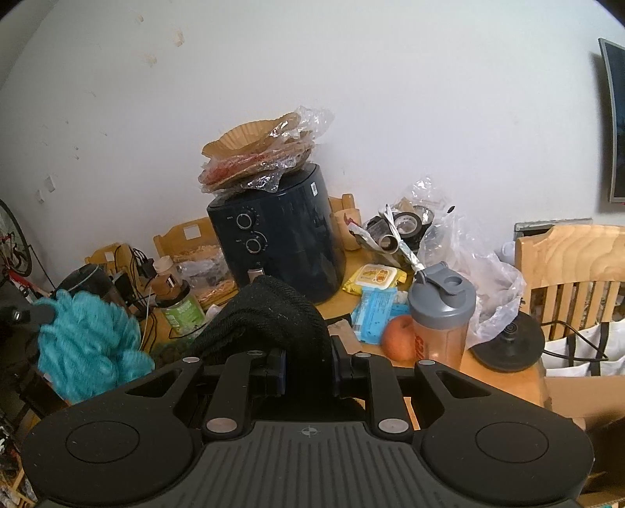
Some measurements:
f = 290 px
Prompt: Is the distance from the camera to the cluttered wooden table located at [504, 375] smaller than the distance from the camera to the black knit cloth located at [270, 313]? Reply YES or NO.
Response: NO

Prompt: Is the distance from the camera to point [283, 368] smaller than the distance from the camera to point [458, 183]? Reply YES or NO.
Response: YES

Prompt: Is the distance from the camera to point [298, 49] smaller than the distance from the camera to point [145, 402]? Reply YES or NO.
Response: NO

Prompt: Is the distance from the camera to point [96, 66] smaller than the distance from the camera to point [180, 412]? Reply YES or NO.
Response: NO

